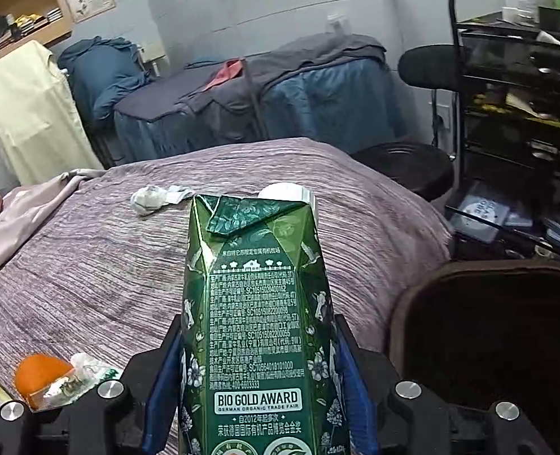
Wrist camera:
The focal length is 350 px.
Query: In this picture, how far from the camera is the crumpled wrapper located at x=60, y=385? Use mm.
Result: approximately 207 mm
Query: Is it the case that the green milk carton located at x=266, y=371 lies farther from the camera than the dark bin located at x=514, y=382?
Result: no
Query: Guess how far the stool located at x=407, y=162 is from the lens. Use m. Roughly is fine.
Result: approximately 0.85 m
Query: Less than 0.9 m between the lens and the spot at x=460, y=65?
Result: yes
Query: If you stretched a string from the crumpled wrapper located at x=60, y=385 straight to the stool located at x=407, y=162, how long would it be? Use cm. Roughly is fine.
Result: approximately 87 cm
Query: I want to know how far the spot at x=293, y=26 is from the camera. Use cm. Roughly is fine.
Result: approximately 140 cm
